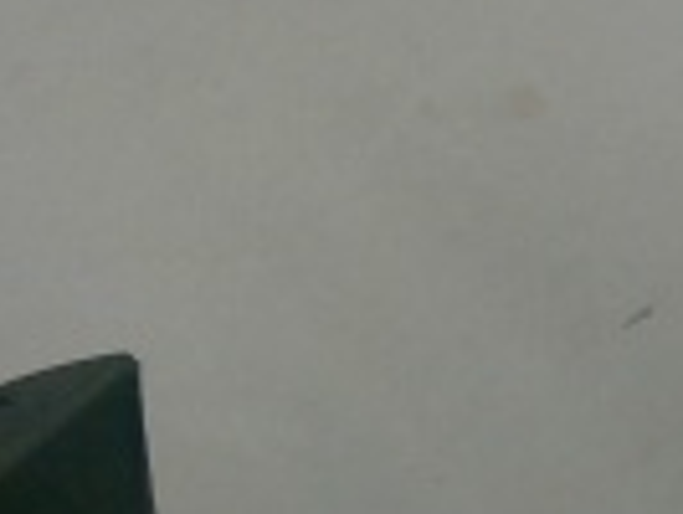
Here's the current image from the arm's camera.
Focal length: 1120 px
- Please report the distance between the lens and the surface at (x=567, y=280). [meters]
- 0.180 meters
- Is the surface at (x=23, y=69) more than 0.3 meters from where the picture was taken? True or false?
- false
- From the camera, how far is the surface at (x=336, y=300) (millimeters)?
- 185 millimeters
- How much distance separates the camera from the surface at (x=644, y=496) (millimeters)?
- 157 millimeters
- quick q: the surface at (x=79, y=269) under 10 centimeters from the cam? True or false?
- false
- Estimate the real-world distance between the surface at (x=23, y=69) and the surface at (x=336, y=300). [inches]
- 3.2 inches
